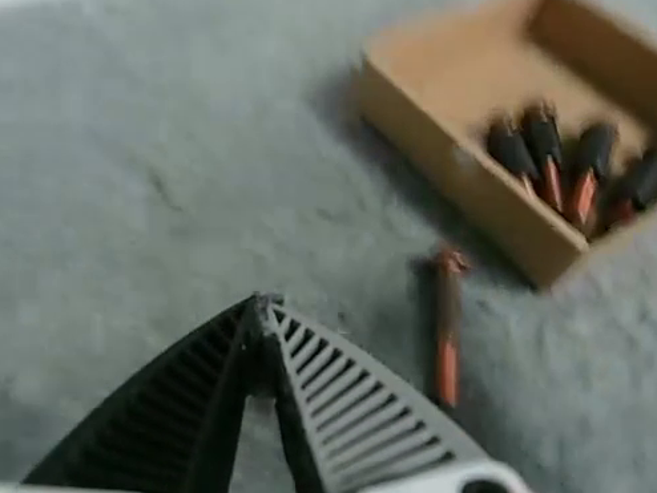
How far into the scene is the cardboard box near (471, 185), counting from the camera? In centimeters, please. about 29.4cm
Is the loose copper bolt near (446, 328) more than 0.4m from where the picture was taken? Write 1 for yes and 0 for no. 0
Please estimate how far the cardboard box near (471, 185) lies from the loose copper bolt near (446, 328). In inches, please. about 2.9in
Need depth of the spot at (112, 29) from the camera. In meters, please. about 0.390m
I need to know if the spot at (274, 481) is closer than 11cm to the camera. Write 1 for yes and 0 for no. 0
